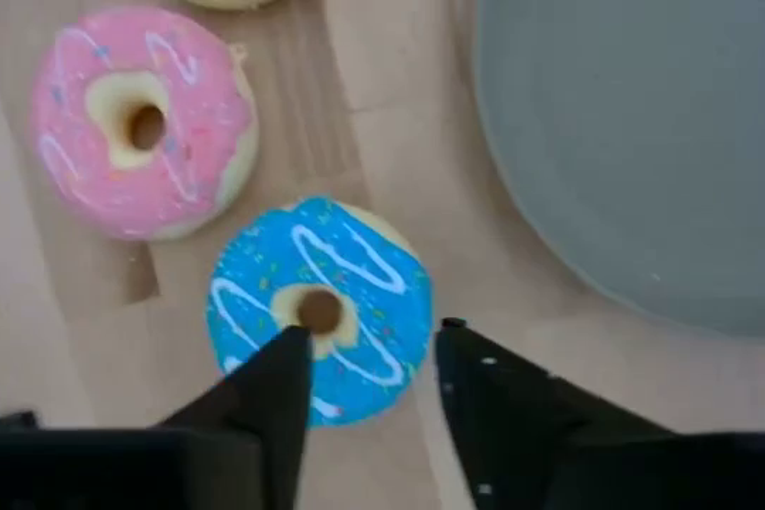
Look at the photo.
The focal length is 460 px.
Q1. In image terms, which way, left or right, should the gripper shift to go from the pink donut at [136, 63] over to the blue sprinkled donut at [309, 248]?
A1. right

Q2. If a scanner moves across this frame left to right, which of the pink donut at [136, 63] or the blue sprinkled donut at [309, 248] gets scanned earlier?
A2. the pink donut

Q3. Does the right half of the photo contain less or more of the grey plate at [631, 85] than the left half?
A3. more

